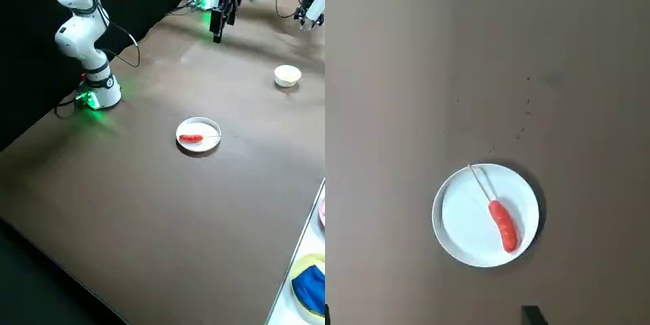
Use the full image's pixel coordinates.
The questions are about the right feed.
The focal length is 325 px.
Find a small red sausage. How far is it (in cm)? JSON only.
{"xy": [503, 224], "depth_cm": 54.7}
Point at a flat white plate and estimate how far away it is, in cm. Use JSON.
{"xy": [461, 231], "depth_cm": 57.9}
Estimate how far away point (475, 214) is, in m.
0.57
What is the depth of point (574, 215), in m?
0.56
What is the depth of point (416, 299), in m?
0.61
